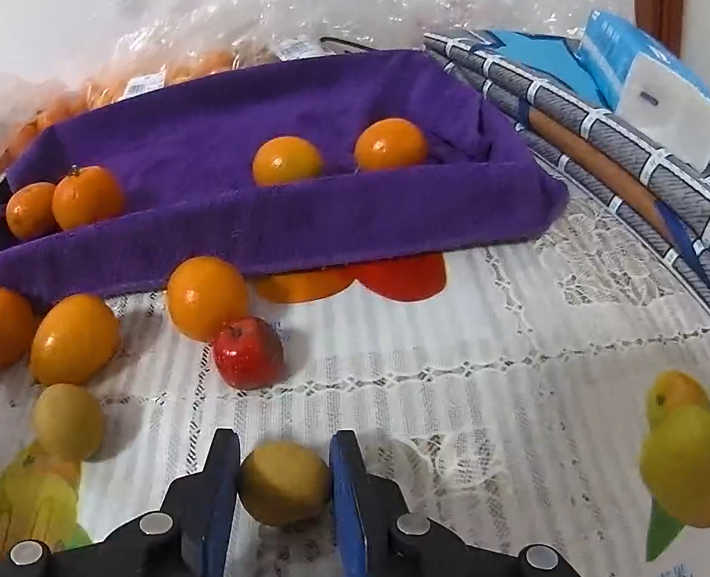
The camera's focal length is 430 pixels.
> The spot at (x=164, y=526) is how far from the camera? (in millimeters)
66 millimeters
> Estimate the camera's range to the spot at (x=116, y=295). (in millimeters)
179 millimeters
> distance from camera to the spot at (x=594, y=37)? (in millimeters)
287 millimeters
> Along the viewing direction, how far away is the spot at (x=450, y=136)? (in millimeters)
224 millimeters
